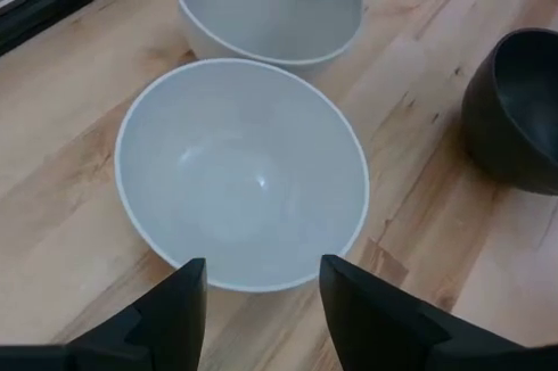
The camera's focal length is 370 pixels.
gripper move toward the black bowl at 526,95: Right by 27.1cm, up by 3.9cm, forward by 26.4cm.
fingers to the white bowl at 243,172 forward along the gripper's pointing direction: 17.9cm.
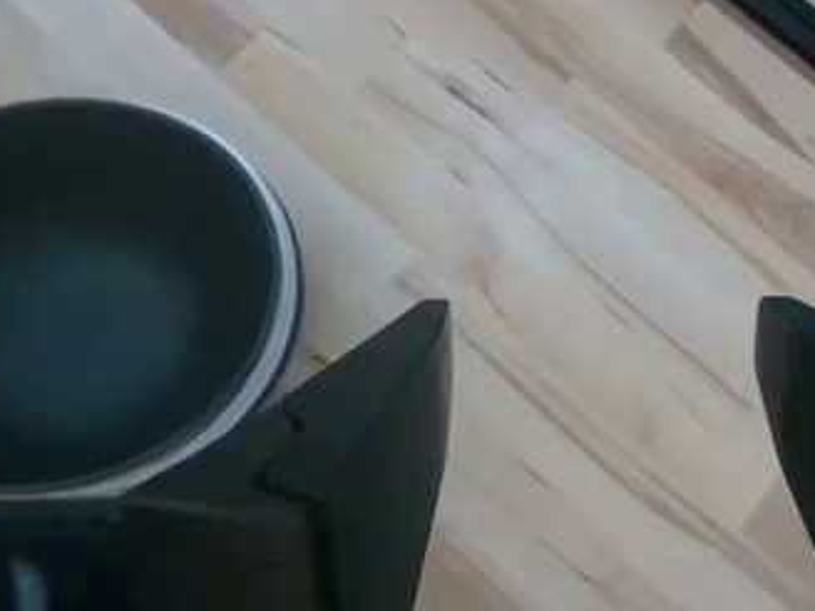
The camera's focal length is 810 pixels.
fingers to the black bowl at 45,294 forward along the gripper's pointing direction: 19.8cm.
